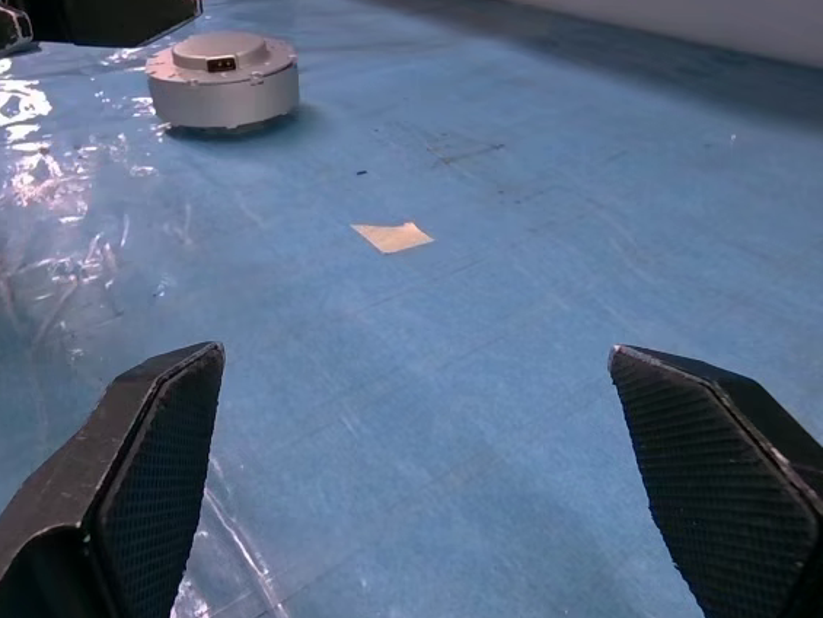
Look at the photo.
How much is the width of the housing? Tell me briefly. The breadth of the housing is about 0.086 meters.
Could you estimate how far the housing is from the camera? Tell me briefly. The distance from the camera to the housing is 0.317 meters.
